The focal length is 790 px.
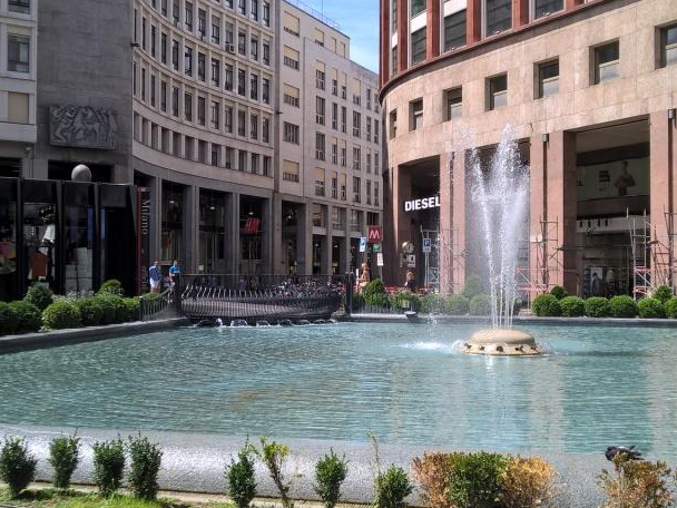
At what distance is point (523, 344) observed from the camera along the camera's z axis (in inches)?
637

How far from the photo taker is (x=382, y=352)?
16.9 m

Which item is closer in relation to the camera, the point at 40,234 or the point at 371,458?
the point at 371,458

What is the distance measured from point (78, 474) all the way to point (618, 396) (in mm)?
7379

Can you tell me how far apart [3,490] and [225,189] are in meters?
56.2

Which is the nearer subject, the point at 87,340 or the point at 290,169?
the point at 87,340

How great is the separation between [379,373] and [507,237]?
21724mm

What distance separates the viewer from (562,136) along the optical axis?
31.9 meters

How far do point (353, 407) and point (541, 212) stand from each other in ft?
82.4

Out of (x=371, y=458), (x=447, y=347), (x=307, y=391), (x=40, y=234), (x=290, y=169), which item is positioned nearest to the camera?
(x=371, y=458)

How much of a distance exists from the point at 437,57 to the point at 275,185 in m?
31.9

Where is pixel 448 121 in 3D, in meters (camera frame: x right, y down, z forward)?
(5.30, -6.37, 37.96)

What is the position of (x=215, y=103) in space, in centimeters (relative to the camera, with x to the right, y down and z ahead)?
(-938, -1152, 6041)

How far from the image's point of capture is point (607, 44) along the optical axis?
3047 centimetres

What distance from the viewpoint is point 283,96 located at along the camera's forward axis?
69.1 meters

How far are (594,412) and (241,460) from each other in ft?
17.7

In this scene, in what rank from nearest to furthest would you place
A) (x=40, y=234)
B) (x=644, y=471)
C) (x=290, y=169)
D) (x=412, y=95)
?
1. (x=644, y=471)
2. (x=40, y=234)
3. (x=412, y=95)
4. (x=290, y=169)

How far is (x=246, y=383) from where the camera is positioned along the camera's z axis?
1203cm

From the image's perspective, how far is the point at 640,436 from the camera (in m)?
8.04

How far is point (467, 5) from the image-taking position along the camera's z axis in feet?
121

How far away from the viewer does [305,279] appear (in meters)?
32.6

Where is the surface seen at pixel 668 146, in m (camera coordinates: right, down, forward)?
(11.87, -3.86, 28.08)

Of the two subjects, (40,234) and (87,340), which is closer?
(87,340)
